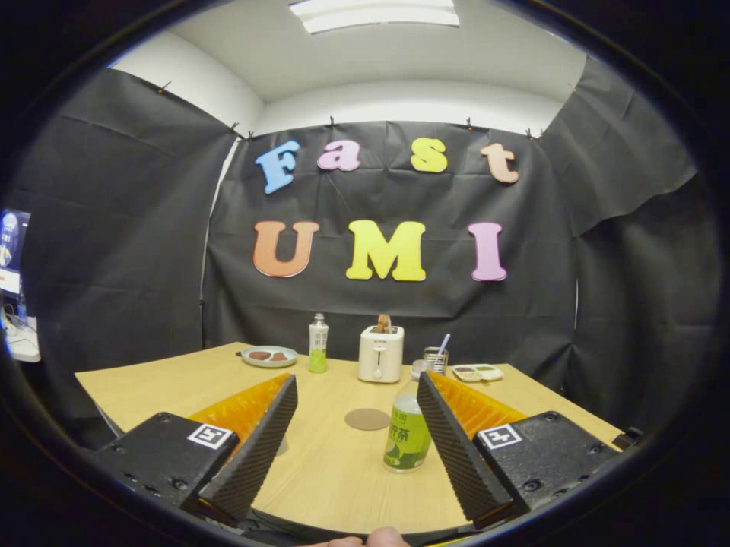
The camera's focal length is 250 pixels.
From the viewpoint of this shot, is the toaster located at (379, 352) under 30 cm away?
no

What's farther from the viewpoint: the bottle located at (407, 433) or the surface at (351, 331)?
the surface at (351, 331)

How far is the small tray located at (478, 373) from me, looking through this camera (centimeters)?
63.4 cm

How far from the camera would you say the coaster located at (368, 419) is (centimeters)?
40.7 cm

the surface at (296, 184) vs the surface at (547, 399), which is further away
the surface at (296, 184)

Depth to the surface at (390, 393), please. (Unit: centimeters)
55.1 cm

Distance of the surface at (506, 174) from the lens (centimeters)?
96.7 cm

